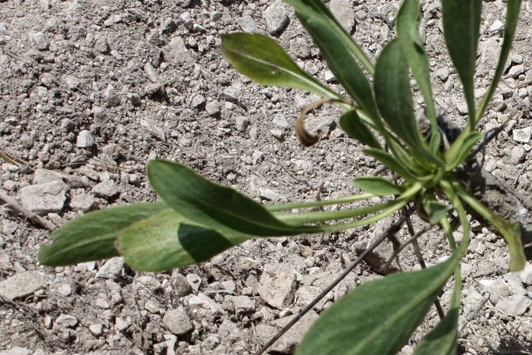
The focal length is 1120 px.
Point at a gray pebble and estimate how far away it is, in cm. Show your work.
Position in the image: (44, 196)
Opposite edges: (20, 200), (67, 192)
Size in pixels = √((67 - 20)² + (200 - 192)²) = 48 px
True size ≈ 2.0 cm
Depth = focal length × true size / size in pixels = 1120 × 2.0 / 48 = 46.7 cm
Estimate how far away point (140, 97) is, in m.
0.51
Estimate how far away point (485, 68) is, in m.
0.56
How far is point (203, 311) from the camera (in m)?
0.45
